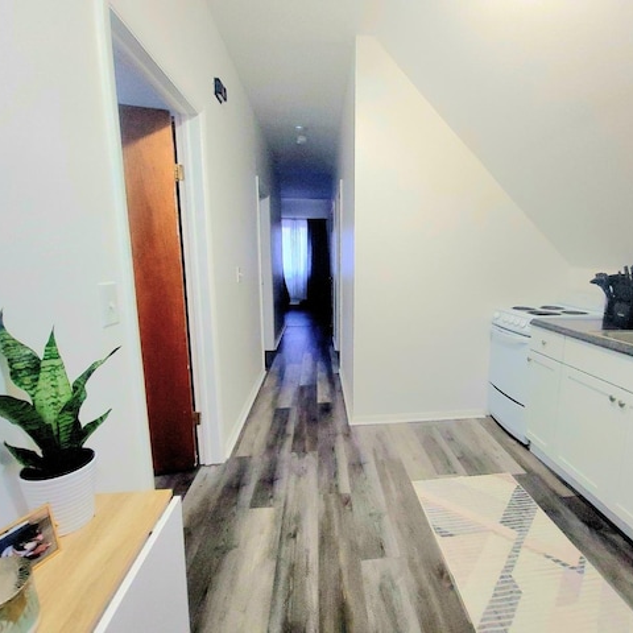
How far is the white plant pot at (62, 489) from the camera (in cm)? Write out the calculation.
Opposite edges: (18, 482), (96, 457)
Actual span across the view ≈ 17.2 cm
Span in the image = √((96 - 18)² + (482 - 457)²) = 82 px
Focal length ≈ 350 px
Distance from the camera = focal length · actual span / span in the image = 350 · 17.2 / 82 = 73.4 cm
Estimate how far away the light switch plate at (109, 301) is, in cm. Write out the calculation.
Opposite edges: (107, 282), (112, 326)
Actual span across the view ≈ 13.7 cm
Span in the image = √((112 - 107)² + (326 - 282)²) = 44 px
Distance from the camera = focal length · actual span / span in the image = 350 · 13.7 / 44 = 109.0 cm
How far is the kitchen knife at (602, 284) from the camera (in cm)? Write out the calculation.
Opposite edges: (606, 273), (606, 299)
Actual span across the view ≈ 15.6 cm
Span in the image = 299 - 273 = 26 px
Distance from the camera = focal length · actual span / span in the image = 350 · 15.6 / 26 = 210.0 cm
